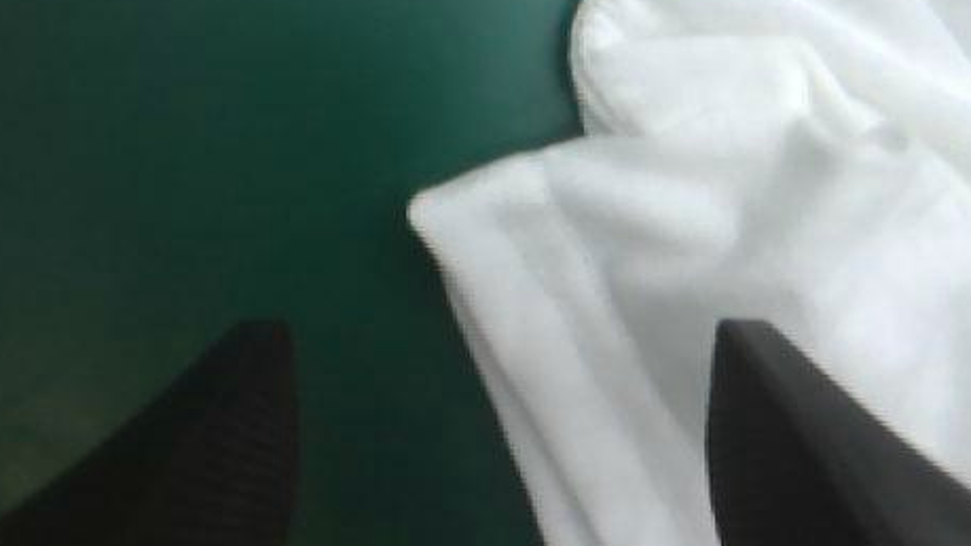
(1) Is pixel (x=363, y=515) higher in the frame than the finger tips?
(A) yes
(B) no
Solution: B
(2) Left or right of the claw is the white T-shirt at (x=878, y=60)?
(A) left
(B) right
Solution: B
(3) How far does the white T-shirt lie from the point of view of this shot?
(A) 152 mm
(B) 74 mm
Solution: A
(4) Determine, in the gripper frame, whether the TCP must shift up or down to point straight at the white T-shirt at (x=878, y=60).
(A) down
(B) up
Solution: B
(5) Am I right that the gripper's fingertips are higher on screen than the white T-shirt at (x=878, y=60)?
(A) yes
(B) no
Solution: B
